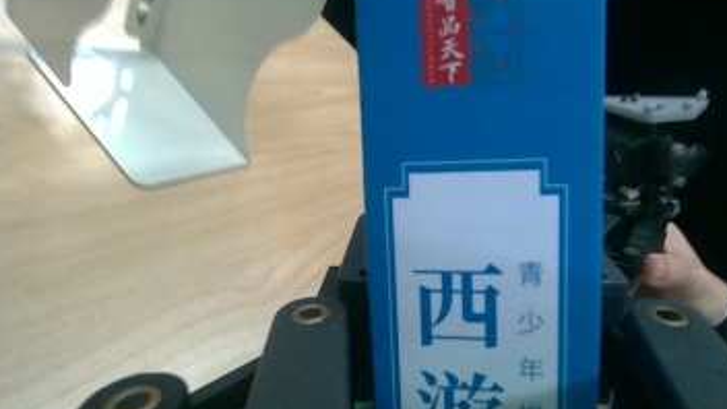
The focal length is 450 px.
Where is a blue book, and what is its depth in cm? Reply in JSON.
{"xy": [482, 38], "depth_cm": 6.5}
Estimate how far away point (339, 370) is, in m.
0.061
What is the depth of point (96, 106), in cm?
29.8
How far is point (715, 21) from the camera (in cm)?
92.5
